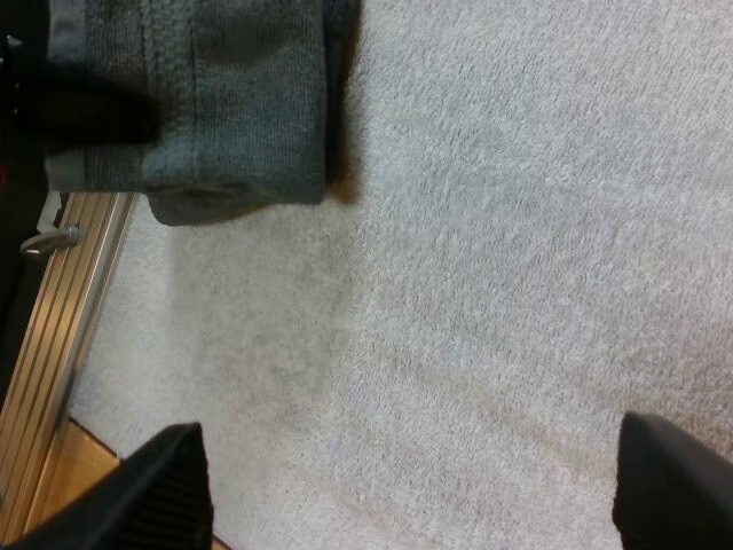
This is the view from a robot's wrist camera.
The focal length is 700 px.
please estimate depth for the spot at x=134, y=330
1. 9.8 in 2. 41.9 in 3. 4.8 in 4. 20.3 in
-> 4
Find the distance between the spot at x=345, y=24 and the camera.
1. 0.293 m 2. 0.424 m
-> 2
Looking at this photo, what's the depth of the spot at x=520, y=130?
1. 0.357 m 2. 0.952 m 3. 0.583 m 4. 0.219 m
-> 1
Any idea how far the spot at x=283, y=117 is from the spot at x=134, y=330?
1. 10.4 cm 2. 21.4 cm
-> 2
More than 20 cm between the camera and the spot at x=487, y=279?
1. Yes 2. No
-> 1
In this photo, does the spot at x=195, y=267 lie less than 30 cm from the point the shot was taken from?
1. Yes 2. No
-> 2
